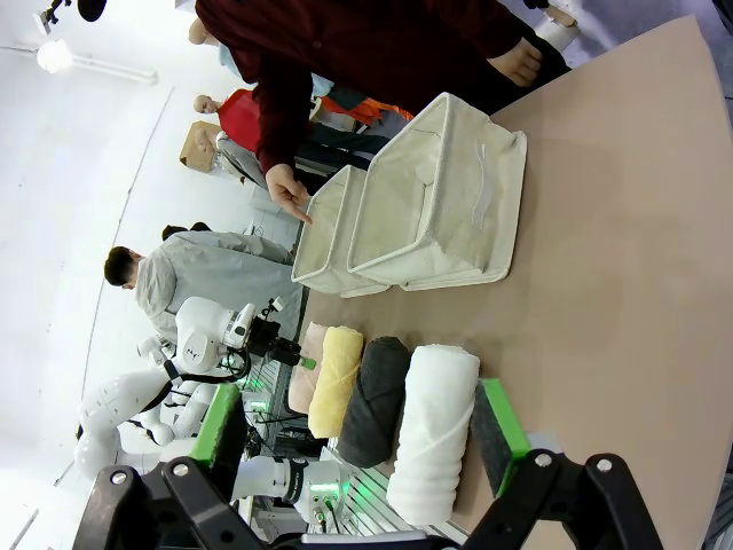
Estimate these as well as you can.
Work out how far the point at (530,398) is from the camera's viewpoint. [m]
0.42 m

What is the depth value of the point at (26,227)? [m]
3.75 m

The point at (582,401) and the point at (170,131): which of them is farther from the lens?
the point at (170,131)

